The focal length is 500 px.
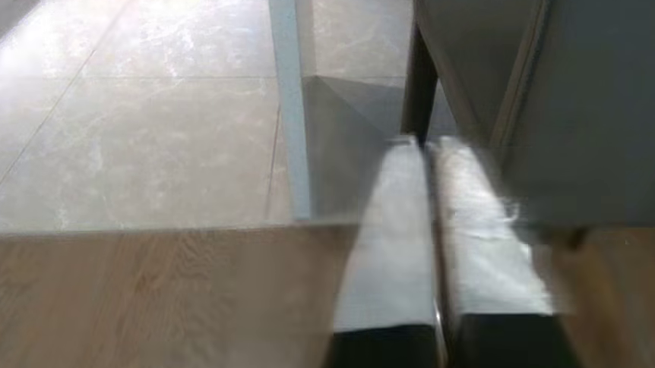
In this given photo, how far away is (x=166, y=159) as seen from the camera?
121.2 centimetres

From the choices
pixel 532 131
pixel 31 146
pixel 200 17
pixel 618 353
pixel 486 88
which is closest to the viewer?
pixel 532 131

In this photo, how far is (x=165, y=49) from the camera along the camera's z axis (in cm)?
158.8

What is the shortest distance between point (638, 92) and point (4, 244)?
113.3 cm

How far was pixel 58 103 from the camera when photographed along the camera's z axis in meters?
1.39

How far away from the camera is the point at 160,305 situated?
36.62 inches

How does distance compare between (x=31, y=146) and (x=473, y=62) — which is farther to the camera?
(x=31, y=146)

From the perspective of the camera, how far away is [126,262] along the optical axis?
99.8 centimetres

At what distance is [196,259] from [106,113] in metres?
0.57

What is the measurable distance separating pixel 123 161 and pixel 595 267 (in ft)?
3.55

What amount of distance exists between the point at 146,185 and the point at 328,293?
49.9cm

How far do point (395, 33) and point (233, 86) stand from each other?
61.1cm

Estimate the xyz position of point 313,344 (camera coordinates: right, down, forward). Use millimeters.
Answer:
(-22, 281, 869)

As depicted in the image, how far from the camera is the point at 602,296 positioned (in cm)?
92.0

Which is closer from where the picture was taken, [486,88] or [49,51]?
[486,88]

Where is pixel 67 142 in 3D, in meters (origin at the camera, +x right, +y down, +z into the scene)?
(-0.624, -0.101, 1.270)

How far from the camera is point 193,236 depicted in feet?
3.43

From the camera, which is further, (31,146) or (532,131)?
(31,146)

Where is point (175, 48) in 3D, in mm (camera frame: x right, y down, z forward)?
(-467, -421, 1595)

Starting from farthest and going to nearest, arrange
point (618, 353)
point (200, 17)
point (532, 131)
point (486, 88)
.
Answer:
point (200, 17)
point (618, 353)
point (486, 88)
point (532, 131)

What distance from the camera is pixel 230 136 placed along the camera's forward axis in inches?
50.27

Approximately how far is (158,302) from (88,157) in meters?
0.47

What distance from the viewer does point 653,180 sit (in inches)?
12.32
